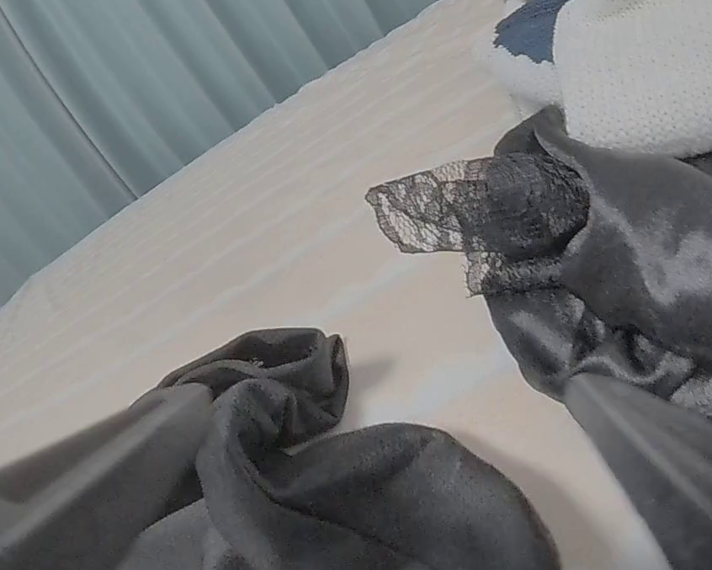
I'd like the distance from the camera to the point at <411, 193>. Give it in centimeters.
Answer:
11.6 cm
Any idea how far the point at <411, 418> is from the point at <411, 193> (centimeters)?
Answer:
7.4 cm
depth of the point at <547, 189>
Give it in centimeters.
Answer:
10.1 cm
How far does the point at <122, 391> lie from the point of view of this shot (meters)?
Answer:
0.275 m
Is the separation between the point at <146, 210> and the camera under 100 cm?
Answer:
yes
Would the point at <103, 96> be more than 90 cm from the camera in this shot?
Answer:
yes
